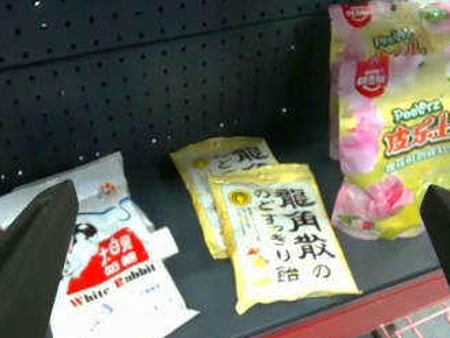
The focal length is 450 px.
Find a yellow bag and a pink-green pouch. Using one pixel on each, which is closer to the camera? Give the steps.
Yellow bag: at (288, 232), depth: about 49.4 cm
Pink-green pouch: at (404, 116), depth: about 43.7 cm
Compare the depths: 43.7 < 49.4
Answer: pink-green pouch
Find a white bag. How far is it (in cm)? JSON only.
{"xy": [104, 273], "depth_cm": 43.6}
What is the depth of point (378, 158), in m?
0.454
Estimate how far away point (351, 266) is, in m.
0.494
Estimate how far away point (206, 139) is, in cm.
61.2
